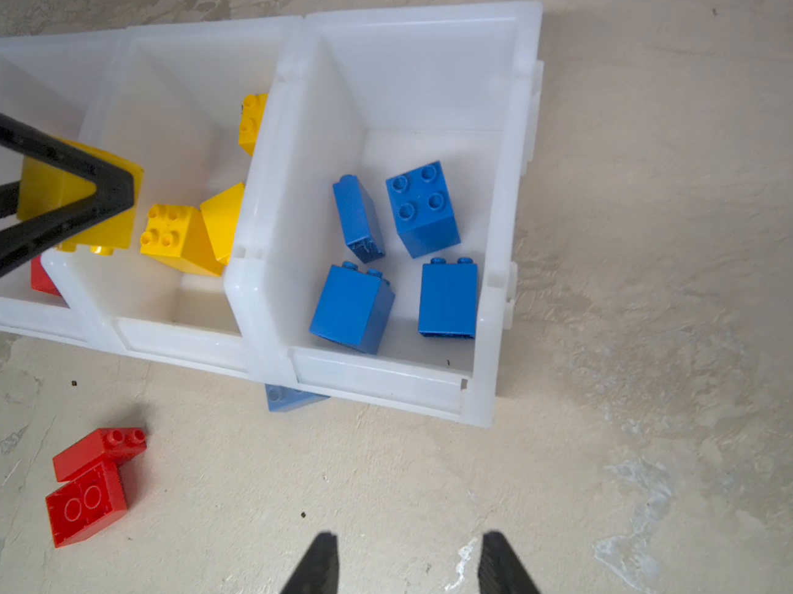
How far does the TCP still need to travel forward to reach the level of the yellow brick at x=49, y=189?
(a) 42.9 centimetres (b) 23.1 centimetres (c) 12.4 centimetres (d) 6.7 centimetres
(c) 12.4 centimetres
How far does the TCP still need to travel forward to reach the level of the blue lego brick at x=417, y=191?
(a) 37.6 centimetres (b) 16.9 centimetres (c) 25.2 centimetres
(b) 16.9 centimetres
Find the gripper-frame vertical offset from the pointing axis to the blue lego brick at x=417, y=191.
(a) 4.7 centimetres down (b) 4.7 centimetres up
(b) 4.7 centimetres up
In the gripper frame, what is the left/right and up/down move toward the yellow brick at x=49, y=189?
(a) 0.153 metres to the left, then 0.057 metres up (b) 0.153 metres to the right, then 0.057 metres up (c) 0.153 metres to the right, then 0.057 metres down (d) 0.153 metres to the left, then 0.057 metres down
(a) 0.153 metres to the left, then 0.057 metres up
